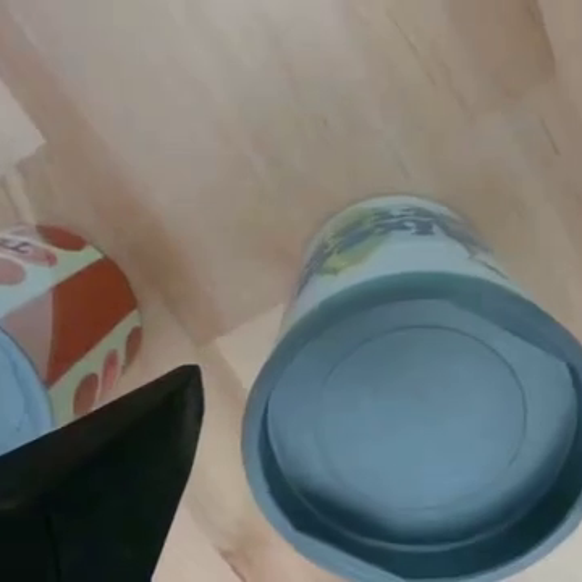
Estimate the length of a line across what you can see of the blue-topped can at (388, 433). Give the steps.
Physical size ≈ 6.0 cm
Edge pixels: (282, 535), (529, 301)
Apparent size = √((529 − 282)² + (535 − 301)²) = 340 px
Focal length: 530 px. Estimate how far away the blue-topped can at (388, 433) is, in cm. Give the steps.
Distance from the camera = focal length × physical size ÷ apparent size = 530 × 6.0 ÷ 340 = 9.4 cm
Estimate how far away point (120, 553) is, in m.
0.075
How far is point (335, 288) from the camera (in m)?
0.089
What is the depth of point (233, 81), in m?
0.150
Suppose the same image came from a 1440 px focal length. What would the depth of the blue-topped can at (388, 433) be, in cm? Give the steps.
Distance from the camera = focal length × physical size ÷ apparent size = 1440 × 6.0 ÷ 340 = 25.4 cm
